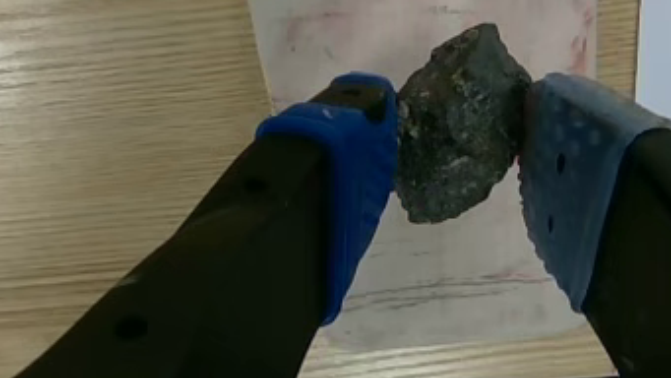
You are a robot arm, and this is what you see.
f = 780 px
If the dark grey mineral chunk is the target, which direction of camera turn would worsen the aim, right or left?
left
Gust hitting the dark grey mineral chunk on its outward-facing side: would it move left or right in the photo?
left
